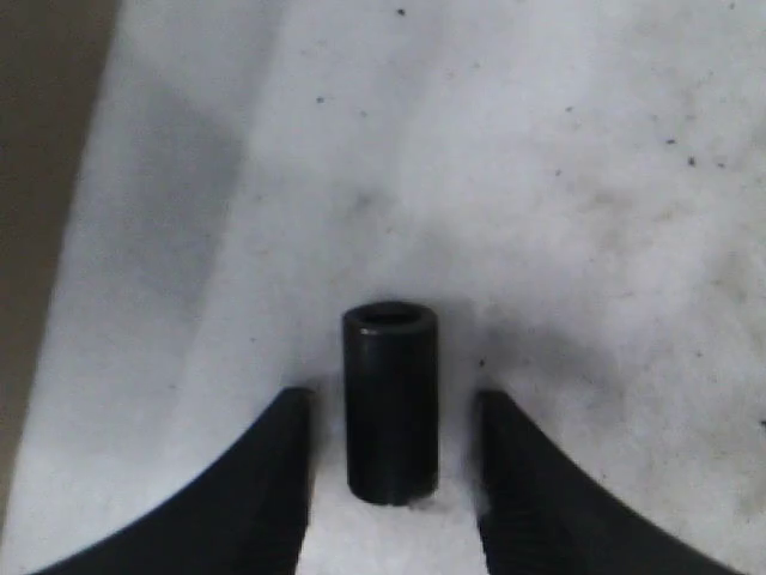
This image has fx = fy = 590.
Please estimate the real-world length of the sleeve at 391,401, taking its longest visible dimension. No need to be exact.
Roughly 4 cm at its longest.
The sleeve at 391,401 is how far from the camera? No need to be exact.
The sleeve at 391,401 sits about 11 cm away.
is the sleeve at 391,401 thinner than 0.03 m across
Yes.
